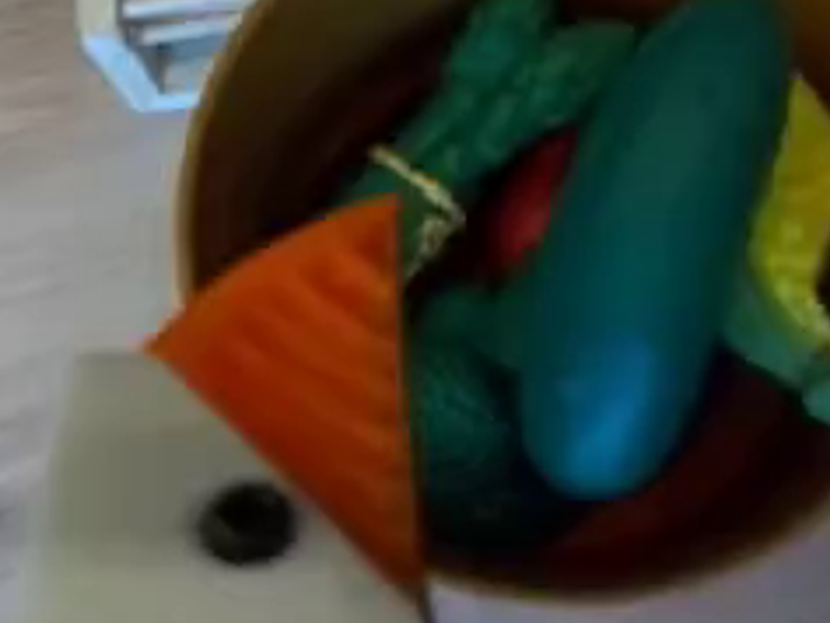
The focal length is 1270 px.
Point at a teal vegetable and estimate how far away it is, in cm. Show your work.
Location: (635, 267)
Opposite edges: (557, 204), (739, 268)
Apparent size = √((739 - 557)² + (268 - 204)²) = 193 px
Physical size ≈ 3.6 cm
Depth = focal length · physical size / apparent size = 1270 · 3.6 / 193 = 23.7 cm
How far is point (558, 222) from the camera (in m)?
0.251
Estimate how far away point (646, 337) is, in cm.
23.1
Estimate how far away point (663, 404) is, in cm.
23.4
